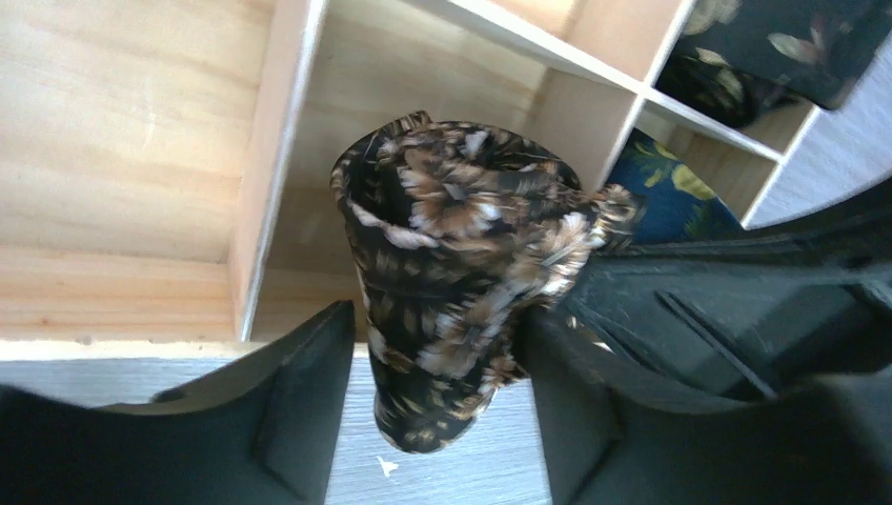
> Could you tell me how far to the left or right the fabric located at (474, 226) is from the fingers?
Seen from the wrist camera, the fabric located at (474, 226) is offset from the fingertips by 0.9 cm right.
> What's the depth to the fabric located at (474, 226)?
The distance from the camera to the fabric located at (474, 226) comes out to 10.2 cm.
